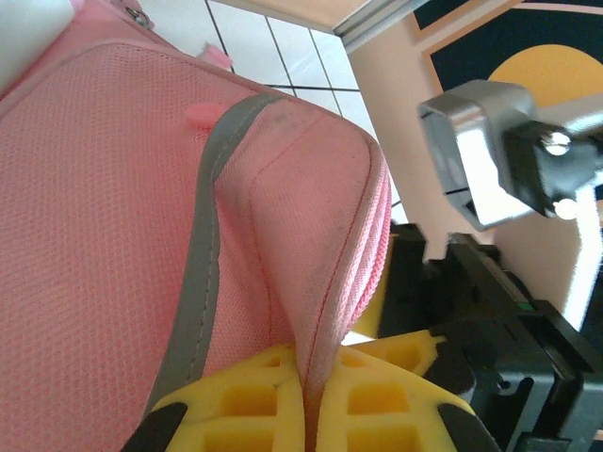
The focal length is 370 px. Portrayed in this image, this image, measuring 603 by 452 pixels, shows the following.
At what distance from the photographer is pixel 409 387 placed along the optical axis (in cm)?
6.9

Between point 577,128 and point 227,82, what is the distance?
12.9 cm

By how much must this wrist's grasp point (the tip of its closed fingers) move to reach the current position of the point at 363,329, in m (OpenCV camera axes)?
(0.031, 0.017, 0.095)

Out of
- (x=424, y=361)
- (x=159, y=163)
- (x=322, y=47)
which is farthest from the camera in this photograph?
(x=322, y=47)

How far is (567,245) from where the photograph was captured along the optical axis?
0.12 metres

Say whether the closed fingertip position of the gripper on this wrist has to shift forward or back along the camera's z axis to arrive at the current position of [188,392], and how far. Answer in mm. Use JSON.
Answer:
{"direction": "back", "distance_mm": 26}

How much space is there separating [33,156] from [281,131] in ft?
0.31

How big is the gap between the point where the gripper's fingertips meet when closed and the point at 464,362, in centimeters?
4.4

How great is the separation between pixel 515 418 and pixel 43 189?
0.559 ft

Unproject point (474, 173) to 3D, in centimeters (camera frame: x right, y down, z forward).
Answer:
(5.5, -1.7, 11.7)

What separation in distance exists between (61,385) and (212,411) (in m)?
0.08

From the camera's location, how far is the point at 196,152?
15.4 cm

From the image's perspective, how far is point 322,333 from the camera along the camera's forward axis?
0.08 metres

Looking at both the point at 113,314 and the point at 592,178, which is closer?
the point at 592,178

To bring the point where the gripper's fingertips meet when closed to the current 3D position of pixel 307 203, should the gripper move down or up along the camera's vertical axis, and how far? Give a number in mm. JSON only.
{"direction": "up", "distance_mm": 41}

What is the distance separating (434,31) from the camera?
0.61 metres

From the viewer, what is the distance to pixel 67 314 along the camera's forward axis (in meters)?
0.12

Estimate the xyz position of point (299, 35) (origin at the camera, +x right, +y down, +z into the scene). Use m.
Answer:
(-0.001, -0.275, 0.528)

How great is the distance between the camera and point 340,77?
0.59 m

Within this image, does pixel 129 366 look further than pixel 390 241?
No

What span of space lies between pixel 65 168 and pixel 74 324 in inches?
2.33

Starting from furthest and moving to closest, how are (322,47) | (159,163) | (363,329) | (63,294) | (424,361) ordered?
(322,47) > (363,329) > (159,163) > (63,294) > (424,361)

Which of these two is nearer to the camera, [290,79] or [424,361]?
[424,361]

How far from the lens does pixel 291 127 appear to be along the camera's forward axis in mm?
132

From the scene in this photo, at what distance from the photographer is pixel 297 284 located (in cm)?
9.1

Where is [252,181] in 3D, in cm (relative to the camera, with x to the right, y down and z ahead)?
(-1.5, -1.6, 12.3)
